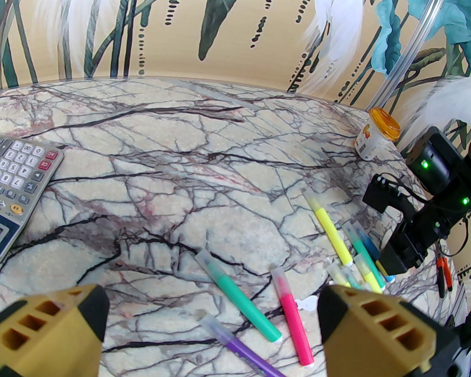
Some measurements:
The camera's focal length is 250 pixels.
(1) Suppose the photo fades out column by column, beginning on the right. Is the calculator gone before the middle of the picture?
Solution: No
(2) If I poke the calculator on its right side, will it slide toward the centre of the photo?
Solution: No
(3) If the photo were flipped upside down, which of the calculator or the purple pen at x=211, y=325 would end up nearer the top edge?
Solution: The purple pen
